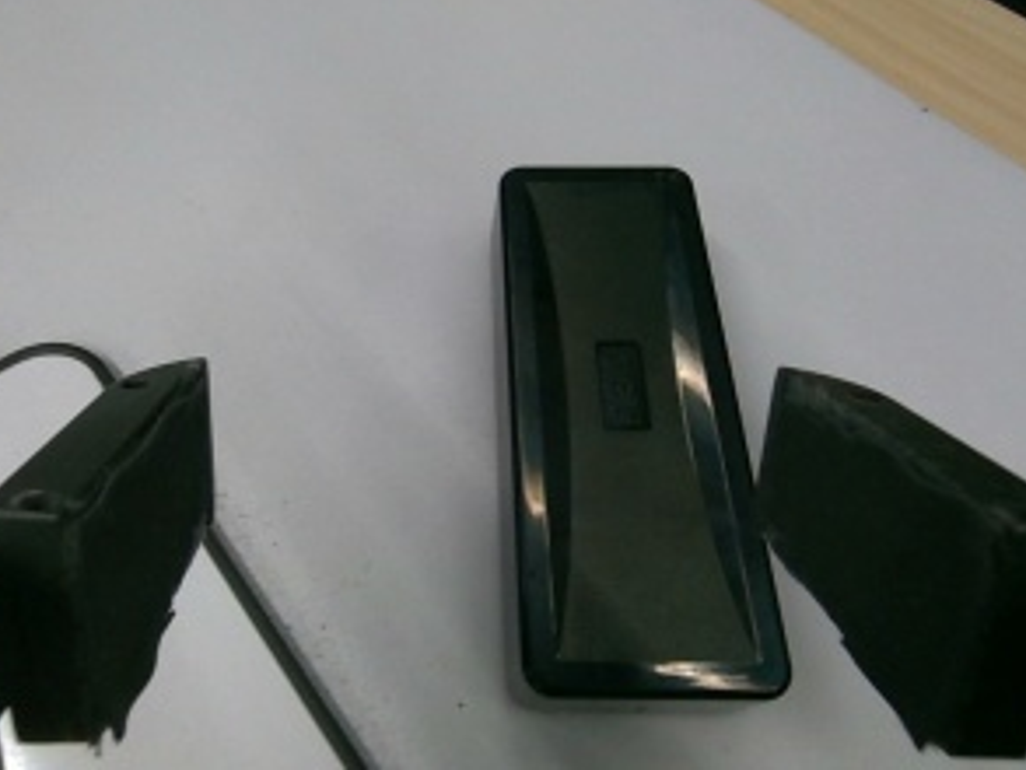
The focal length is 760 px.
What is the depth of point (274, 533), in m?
0.179
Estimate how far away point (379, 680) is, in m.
0.163
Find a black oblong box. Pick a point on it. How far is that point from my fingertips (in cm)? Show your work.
Where the fingertips would meet: at (468, 394), depth: about 11.2 cm
Black oblong box: at (649, 617), depth: about 14.1 cm
Ahead = object depth - fingertip depth = 14.1 - 11.2 = 2.9 cm
Right of the fingertips: about 3.6 cm
Down from the fingertips: about 4.3 cm
Straight-line distance = sqrt(ahead^2 + right^2 + down^2) = sqrt(2.9^2 + 3.6^2 + 4.3^2) = 6.3 cm
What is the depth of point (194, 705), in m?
0.158
